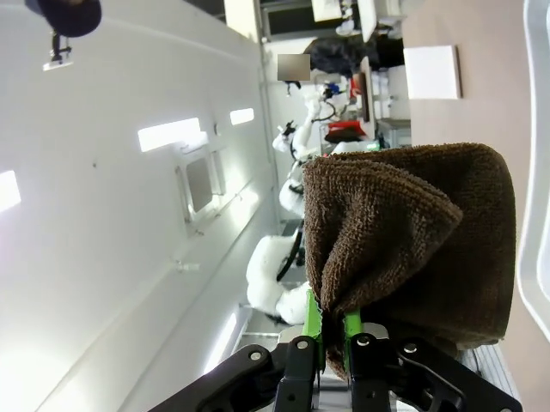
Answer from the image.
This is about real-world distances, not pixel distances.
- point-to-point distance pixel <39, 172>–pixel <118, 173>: 0.67 meters
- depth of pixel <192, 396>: 0.08 meters
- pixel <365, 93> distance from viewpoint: 2.06 meters
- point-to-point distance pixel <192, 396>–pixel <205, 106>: 3.46 meters
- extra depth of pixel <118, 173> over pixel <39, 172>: 0.65 meters
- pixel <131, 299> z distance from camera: 2.07 meters
